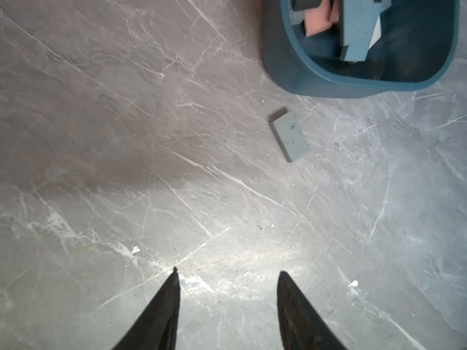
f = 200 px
1. If a rail moved the gripper sideways until it reached the grey eraser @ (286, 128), would it carry the gripper right or left in the camera image?
right
2. If this photo were flipped vertically, would the grey eraser appear on the right or left side of the gripper?
right
